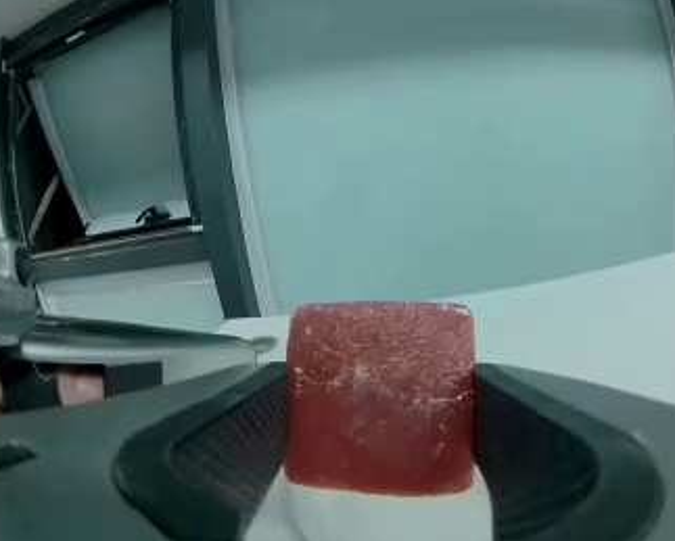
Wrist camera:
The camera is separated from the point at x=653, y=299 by 13.4 inches.
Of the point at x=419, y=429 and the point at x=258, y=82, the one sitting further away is the point at x=258, y=82.
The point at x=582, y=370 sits 11.3 inches from the camera.
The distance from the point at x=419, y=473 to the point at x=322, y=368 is 1.9 inches.
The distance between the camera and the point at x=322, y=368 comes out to 4.0 inches.
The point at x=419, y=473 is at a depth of 3.8 inches.
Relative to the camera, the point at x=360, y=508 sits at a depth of 8.7 inches.
